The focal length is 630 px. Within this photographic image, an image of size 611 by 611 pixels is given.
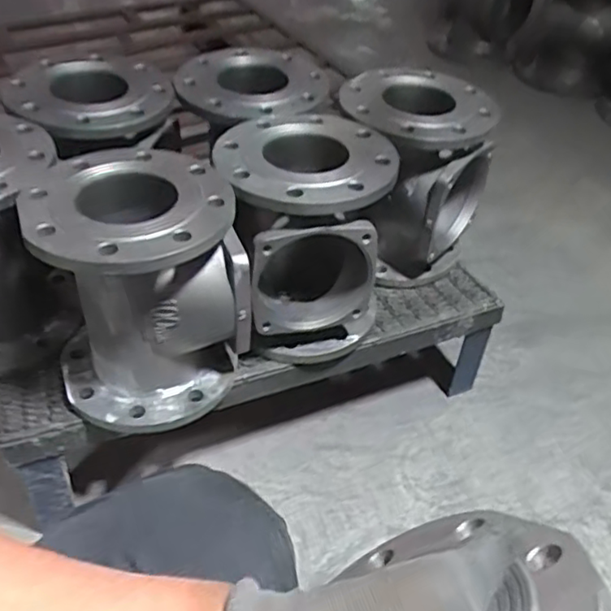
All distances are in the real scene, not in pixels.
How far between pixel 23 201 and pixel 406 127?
0.450 meters

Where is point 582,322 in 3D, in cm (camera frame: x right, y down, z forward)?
(53.2, 3.2, 121.0)

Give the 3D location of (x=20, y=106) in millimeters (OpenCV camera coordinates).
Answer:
(-345, -240, 761)

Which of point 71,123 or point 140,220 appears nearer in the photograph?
point 140,220

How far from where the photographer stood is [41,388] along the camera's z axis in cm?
76.5

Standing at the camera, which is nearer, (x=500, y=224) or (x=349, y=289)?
(x=349, y=289)

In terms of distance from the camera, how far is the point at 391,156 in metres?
0.721

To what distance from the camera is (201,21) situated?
1.785 meters

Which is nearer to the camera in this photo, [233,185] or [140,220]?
[140,220]

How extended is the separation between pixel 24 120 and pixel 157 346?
0.318 meters

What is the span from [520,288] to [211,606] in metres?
1.140

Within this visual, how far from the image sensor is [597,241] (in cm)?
137.6

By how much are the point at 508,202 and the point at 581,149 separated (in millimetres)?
441

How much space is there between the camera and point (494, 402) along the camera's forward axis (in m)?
1.050

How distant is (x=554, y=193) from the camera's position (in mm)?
1513

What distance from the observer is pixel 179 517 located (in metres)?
0.357

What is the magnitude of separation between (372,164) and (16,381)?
0.504 meters

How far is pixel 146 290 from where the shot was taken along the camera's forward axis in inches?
25.37

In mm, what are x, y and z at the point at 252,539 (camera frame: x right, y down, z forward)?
(-31, 136, 367)

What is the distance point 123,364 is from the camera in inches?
28.28

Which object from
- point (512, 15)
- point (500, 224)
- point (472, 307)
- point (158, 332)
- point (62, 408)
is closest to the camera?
point (158, 332)

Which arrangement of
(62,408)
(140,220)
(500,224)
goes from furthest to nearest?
(500,224) → (62,408) → (140,220)

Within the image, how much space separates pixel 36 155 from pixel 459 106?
1.736 feet
